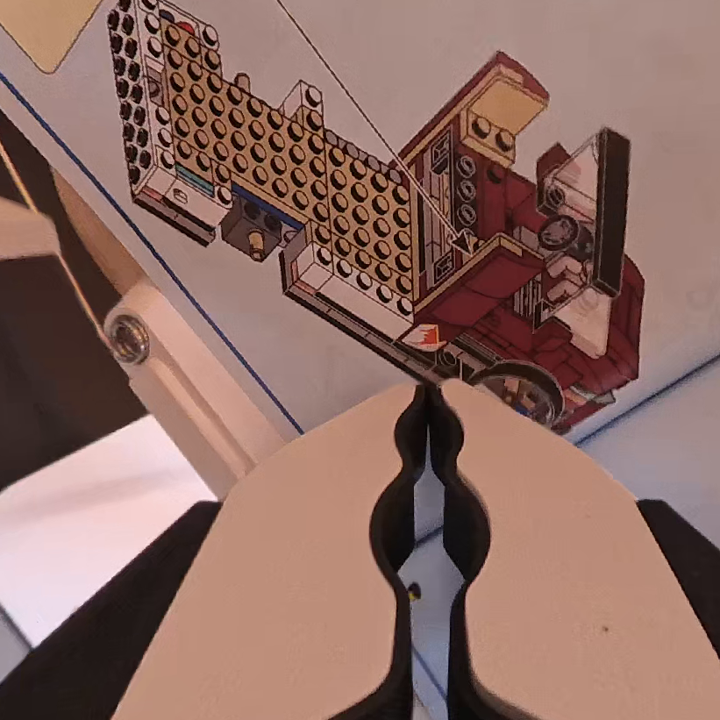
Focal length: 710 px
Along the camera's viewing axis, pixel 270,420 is 6.2 inches out.
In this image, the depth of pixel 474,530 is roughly 3.6 inches.
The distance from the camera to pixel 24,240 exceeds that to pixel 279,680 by 3.1 inches.
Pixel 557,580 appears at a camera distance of 3.1 inches.
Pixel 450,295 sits 5.2 inches from the camera.
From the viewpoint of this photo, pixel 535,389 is 5.0 inches away.
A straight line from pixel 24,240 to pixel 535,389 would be 4.0 inches long.
